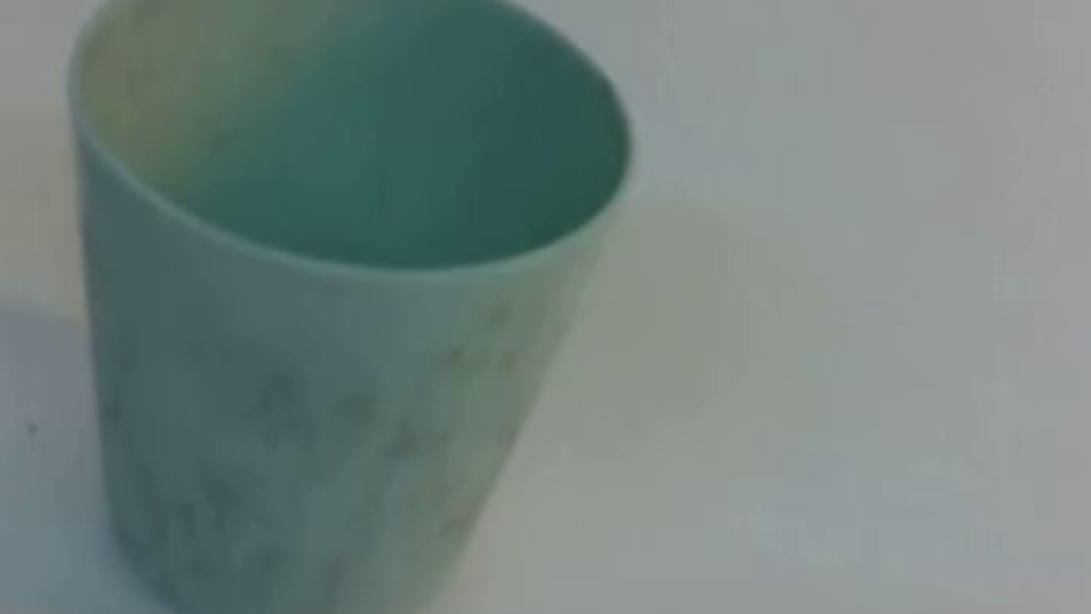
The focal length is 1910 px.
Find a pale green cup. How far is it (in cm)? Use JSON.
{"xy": [336, 289], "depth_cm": 24.0}
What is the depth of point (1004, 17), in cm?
52.2
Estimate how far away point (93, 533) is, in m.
0.317
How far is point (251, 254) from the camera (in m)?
0.238
